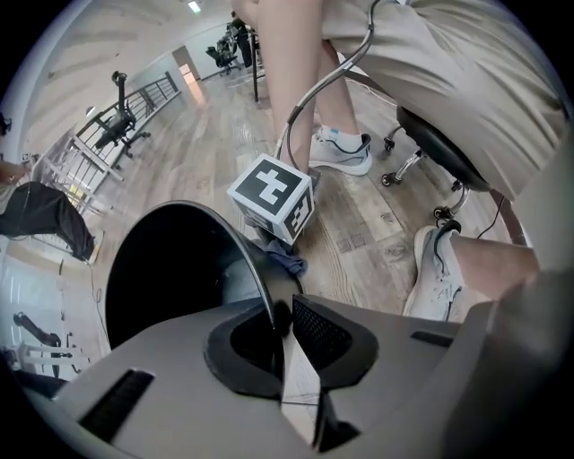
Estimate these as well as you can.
How far does the surface at (x=238, y=142) sit from the cloth seen at (x=285, y=261)? Reply in plain English.
=> I get 0.585 m.
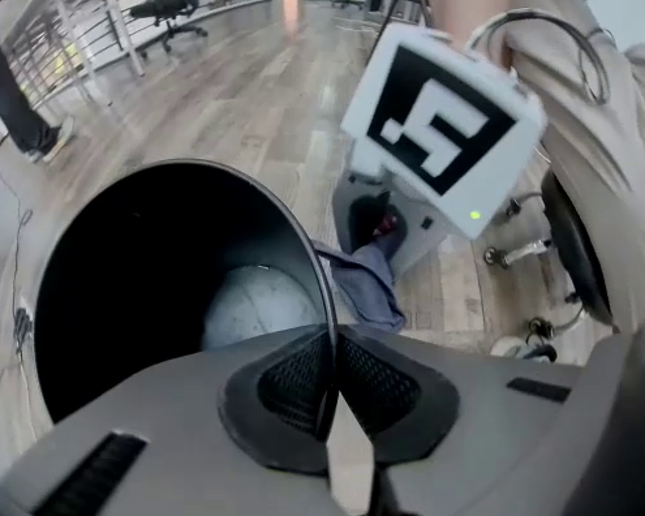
How far does the cloth seen at (x=365, y=287) sit from the surface at (x=347, y=317)? Reply in plain English.
=> I get 0.160 m.
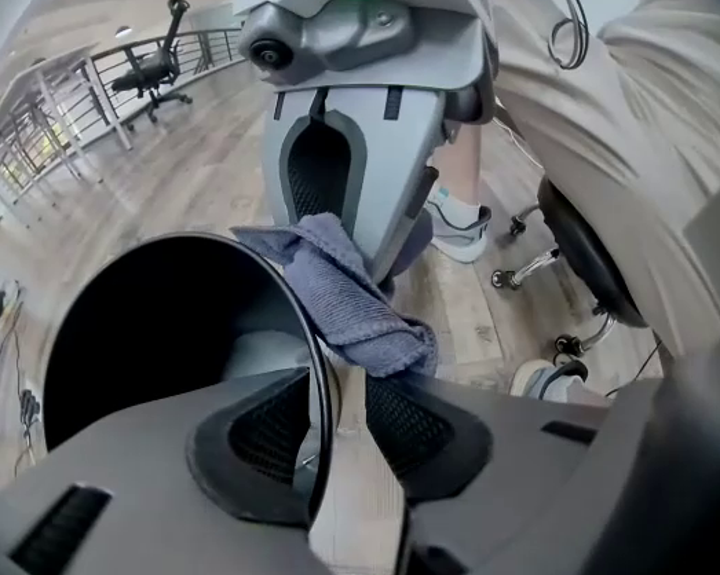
How far does the surface at (x=258, y=187) sit from the cloth seen at (x=353, y=301)? Reply in plain English.
=> I get 0.572 m.
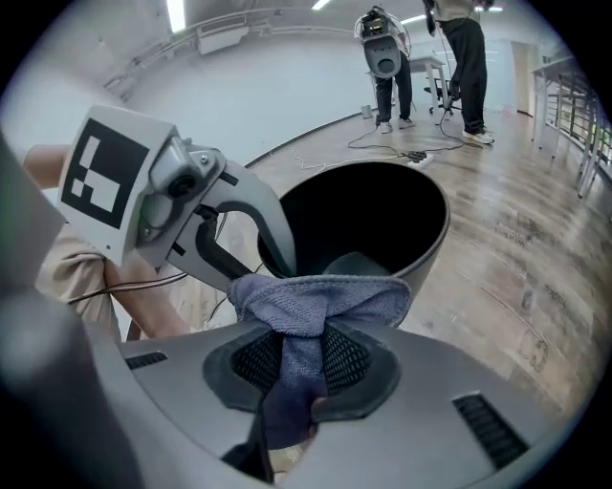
How far does the blue-grey cloth seen at (x=316, y=301) sit from the surface at (x=212, y=298)? Reply in plain English.
=> I get 0.586 m.
